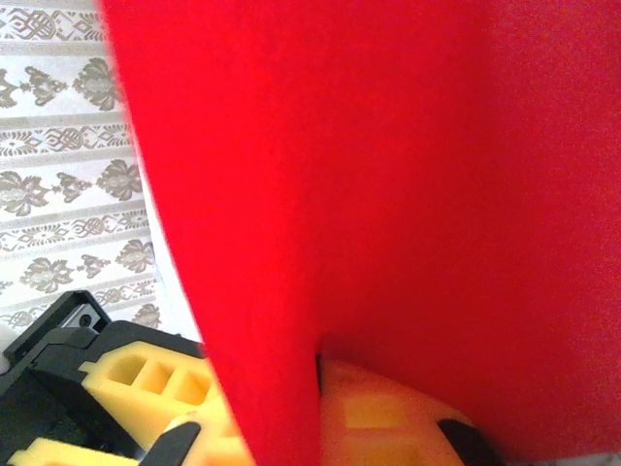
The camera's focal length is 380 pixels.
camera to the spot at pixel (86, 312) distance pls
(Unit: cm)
Maybe 15.5 centimetres.
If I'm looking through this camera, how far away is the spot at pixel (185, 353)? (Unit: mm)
Looks like 131 millimetres.
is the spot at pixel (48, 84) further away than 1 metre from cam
No
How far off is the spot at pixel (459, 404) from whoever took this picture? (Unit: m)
Close to 0.067 metres.
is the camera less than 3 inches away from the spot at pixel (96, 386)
No
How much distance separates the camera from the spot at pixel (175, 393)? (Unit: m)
Somewhere near 0.120 metres.
